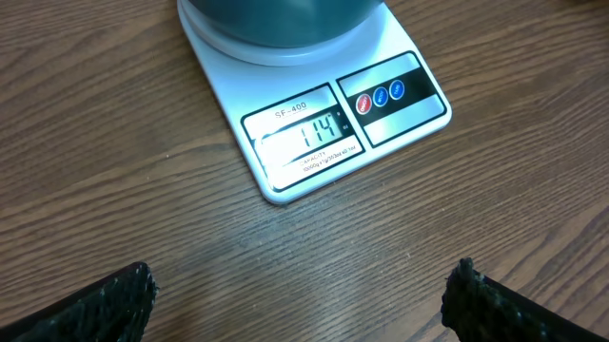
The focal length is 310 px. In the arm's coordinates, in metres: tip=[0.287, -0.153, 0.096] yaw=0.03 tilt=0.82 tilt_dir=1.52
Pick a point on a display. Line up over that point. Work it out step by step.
Display: at (290, 142)
Going straight down, the gripper lands at: (289, 283)
Error right in the picture: about -0.001 m
Error up in the picture: about 0.087 m
Picture right, in the arm's axes = (cos(yaw), sin(yaw)) = (cos(0.03), sin(0.03)) = (1.000, 0.030)
Picture up, in the arm's axes = (-sin(yaw), cos(yaw)) = (-0.030, 1.000)
Move = error right * picture right + error up * picture up = -0.001 * (1.000, 0.030) + 0.087 * (-0.030, 1.000) = (-0.004, 0.087) m
Goal = tip + move = (0.287, -0.153) + (-0.004, 0.087) = (0.283, -0.066) m
Distance to move = sqrt((-0.004)^2 + 0.087^2) = 0.087 m
Lined up before the move (within 0.02 m)? 0.087 >= 0.02, so no
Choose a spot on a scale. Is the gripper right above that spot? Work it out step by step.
Scale: at (330, 103)
Going straight down, the gripper lands at: (289, 283)
Error right in the picture: about 0.025 m
Error up in the picture: about 0.117 m
Picture right, in the arm's axes = (cos(yaw), sin(yaw)) = (cos(0.03), sin(0.03)) = (1.000, 0.030)
Picture up, in the arm's axes = (-sin(yaw), cos(yaw)) = (-0.030, 1.000)
Move = error right * picture right + error up * picture up = 0.025 * (1.000, 0.030) + 0.117 * (-0.030, 1.000) = (0.021, 0.118) m
Goal = tip + move = (0.287, -0.153) + (0.021, 0.118) = (0.308, -0.035) m
Distance to move = sqrt(0.021^2 + 0.118^2) = 0.120 m
Lined up (within 0.02 m)? 0.120 >= 0.02, so no
